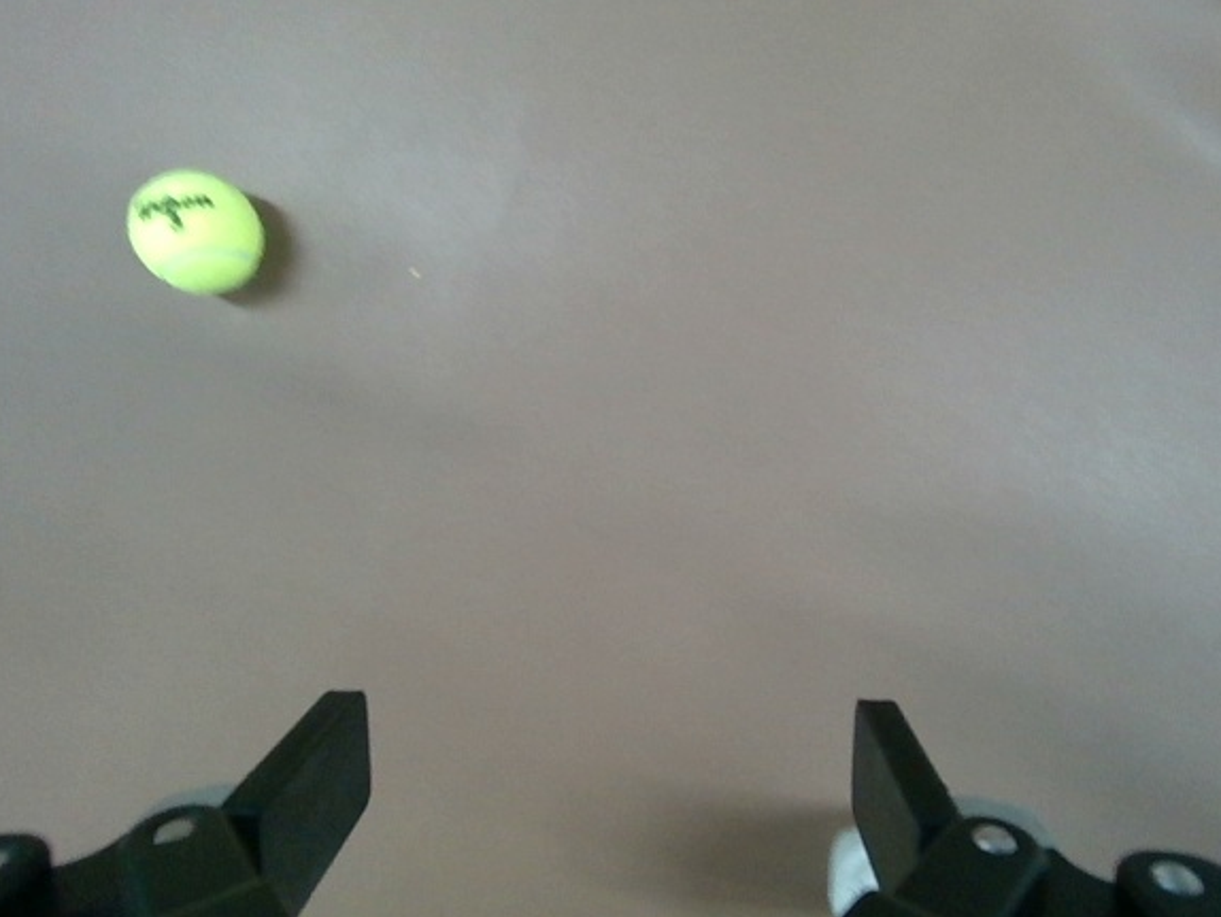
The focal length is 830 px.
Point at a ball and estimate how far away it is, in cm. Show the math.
Position in the image: (196, 232)
Edge pixels: (195, 171), (195, 292)
Size in the image = 292 - 171 = 121 px
Actual size ≈ 6.9 cm
Distance = focal length × actual size / size in the image = 830 × 6.9 / 121 = 47.3 cm
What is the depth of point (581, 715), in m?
0.53
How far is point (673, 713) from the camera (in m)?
0.53
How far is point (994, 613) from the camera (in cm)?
50.9
